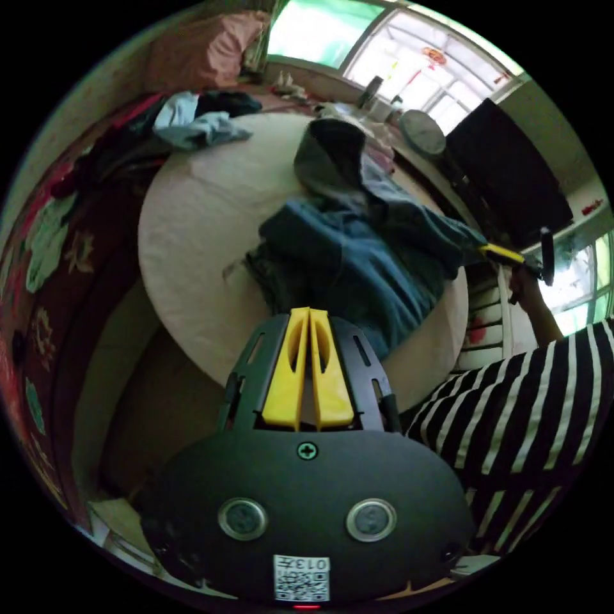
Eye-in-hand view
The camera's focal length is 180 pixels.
Operator: Tell me which of point (230, 222) and point (174, 309) sits nearer to the lens.
Robot: point (174, 309)
Operator: Tell me which of point (172, 242) and point (417, 339) sits nearer to the lens.
Robot: point (172, 242)
Operator: Camera-to-point (195, 203) range?
Robot: 253 mm
Operator: Give me the range from the camera to point (180, 222).
Robot: 238 mm
Operator: what is distance of point (218, 334) to the camera
Robot: 228 mm
